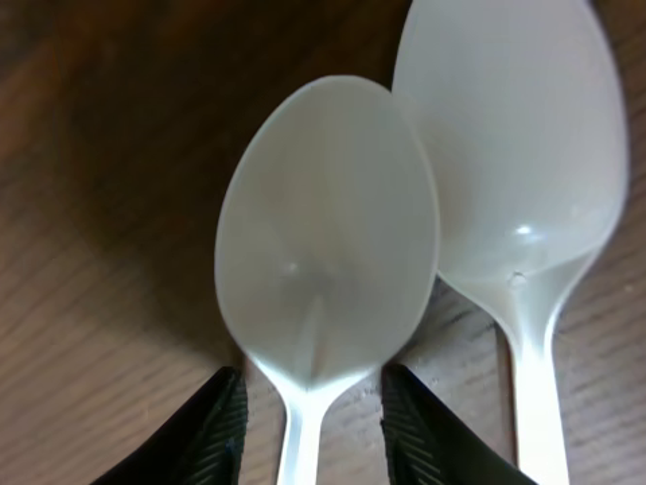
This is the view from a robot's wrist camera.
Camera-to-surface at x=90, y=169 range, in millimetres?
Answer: 79
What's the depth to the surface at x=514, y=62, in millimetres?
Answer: 69
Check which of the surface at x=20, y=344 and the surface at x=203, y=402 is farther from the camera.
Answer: surface at x=20, y=344
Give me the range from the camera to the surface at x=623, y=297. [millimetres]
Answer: 89
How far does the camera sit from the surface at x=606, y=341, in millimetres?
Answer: 93
